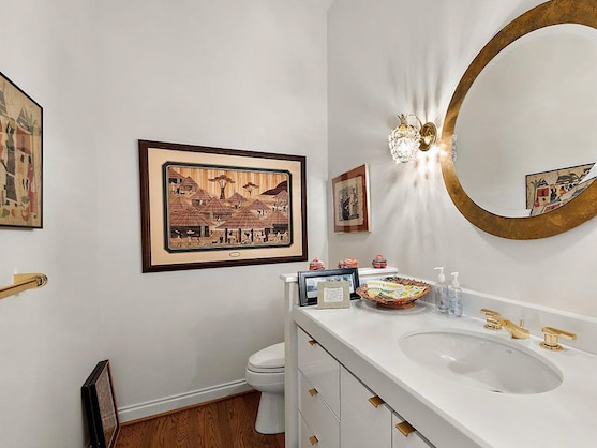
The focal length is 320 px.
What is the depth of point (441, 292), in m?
1.361
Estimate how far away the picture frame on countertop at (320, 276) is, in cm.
153.7
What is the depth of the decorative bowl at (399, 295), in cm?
143.5
